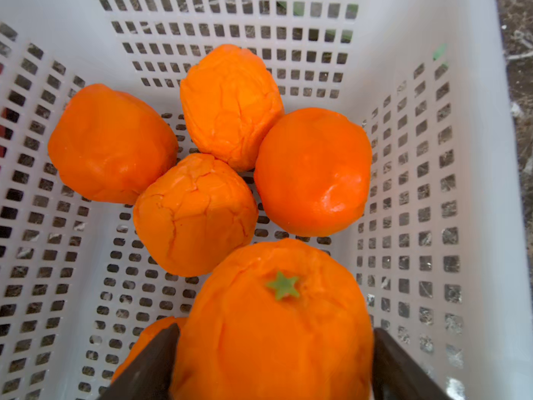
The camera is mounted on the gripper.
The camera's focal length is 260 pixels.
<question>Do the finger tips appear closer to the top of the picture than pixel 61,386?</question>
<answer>yes</answer>
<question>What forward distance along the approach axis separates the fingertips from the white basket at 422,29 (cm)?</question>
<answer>about 9.8 cm</answer>
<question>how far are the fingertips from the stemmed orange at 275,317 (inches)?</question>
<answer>about 1.1 in</answer>
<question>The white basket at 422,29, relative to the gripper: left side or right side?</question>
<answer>right</answer>
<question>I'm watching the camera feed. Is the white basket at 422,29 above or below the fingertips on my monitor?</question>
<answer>above</answer>
